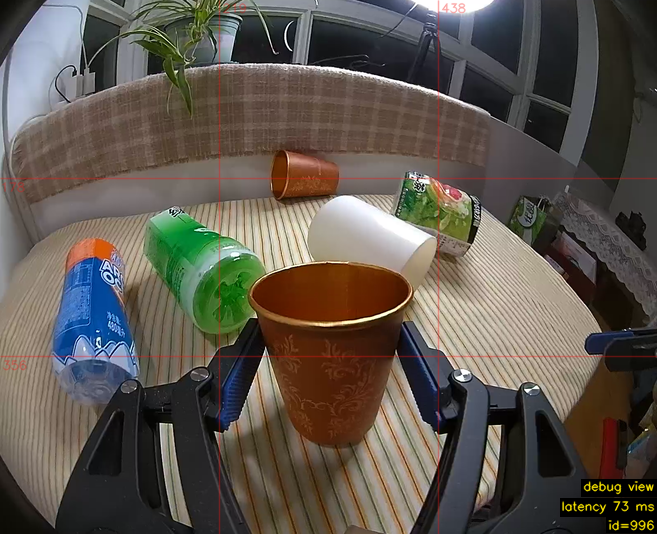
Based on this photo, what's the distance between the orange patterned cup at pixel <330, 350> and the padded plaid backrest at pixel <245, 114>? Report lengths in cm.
32.9 centimeters
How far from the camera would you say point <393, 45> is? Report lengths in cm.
85.8 centimeters
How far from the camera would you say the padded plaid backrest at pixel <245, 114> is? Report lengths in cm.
28.7 centimeters
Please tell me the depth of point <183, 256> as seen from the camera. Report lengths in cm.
15.1 centimeters
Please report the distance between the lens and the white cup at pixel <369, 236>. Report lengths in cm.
18.7 centimeters
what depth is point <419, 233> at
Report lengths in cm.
18.1 centimeters
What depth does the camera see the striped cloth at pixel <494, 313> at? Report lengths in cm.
22.8 centimeters
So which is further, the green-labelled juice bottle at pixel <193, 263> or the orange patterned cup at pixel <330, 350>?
The green-labelled juice bottle
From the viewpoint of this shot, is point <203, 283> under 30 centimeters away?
Yes
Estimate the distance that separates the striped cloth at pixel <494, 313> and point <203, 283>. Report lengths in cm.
26.9 centimeters
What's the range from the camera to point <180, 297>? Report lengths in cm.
14.6 centimeters
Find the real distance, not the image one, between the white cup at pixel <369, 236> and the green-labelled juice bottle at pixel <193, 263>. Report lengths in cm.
12.5 centimeters
